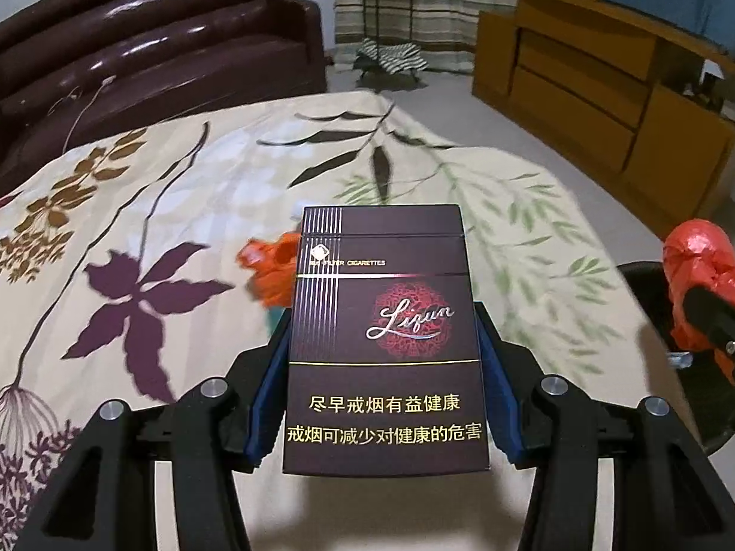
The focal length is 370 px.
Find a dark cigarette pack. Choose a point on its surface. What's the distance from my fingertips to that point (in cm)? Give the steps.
Where the fingertips would meet: pixel (382, 321), depth: about 13.1 cm
Dark cigarette pack: pixel (385, 388), depth: about 9.0 cm
Ahead = object depth - fingertip depth = 9.0 - 13.1 = -4.1 cm
Right of the fingertips: about 0.1 cm
Down from the fingertips: about 0.8 cm
Distance = sqrt(ahead^2 + right^2 + down^2) = sqrt((-4.1)^2 + 0.1^2 + 0.8^2) = 4.2 cm
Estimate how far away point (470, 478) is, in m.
0.130
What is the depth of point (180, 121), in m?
0.435
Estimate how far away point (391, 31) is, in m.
1.923
